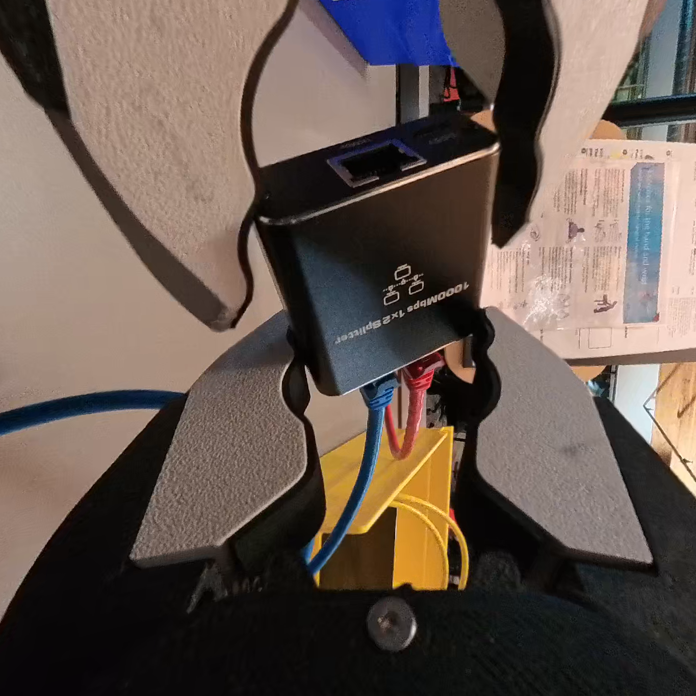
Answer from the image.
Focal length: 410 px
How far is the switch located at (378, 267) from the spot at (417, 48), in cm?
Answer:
41.2 centimeters
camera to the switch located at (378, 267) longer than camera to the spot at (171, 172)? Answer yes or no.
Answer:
yes
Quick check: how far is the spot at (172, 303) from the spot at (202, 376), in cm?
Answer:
15.0 centimeters
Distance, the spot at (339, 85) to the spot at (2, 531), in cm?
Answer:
40.5 centimeters
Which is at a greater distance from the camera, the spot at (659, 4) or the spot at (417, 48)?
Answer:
the spot at (417, 48)
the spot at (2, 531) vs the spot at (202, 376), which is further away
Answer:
the spot at (2, 531)
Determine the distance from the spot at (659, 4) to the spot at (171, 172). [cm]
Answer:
9.4 centimeters
